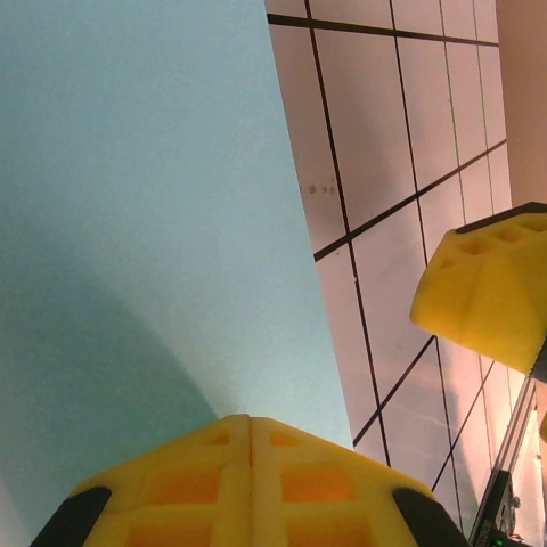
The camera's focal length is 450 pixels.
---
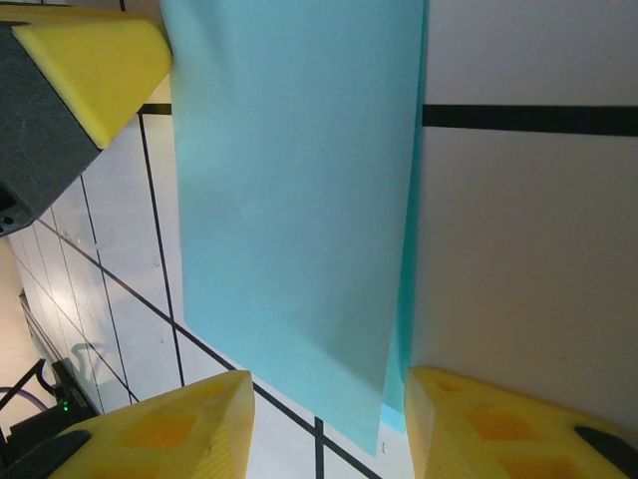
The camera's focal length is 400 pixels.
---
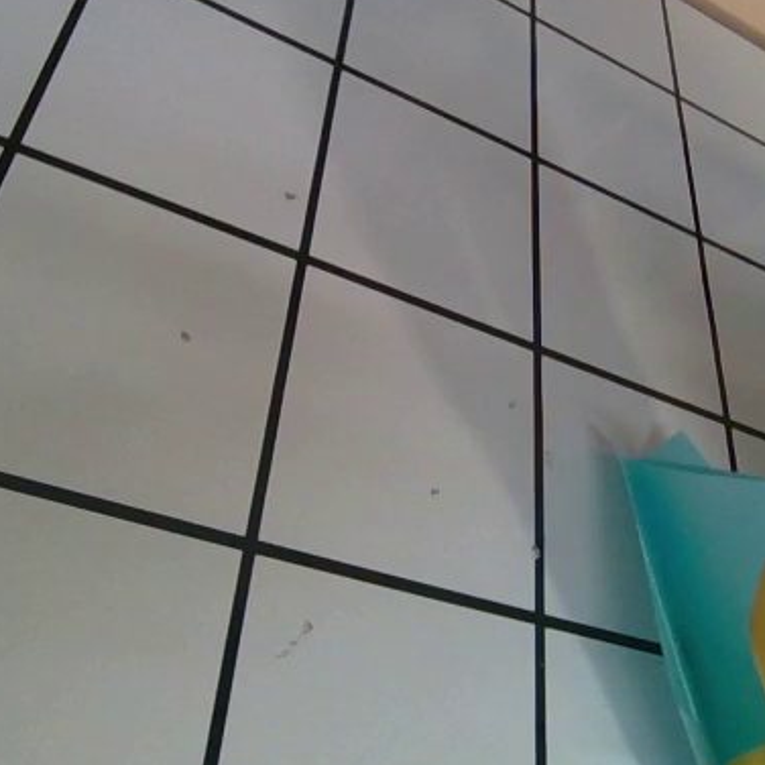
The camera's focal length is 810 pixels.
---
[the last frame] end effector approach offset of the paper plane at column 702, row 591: 127 mm
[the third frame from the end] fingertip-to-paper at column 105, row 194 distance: 74 mm
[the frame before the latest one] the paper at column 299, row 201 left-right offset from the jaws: 7 mm left
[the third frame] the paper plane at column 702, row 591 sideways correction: 117 mm right
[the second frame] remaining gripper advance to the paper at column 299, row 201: 32 mm
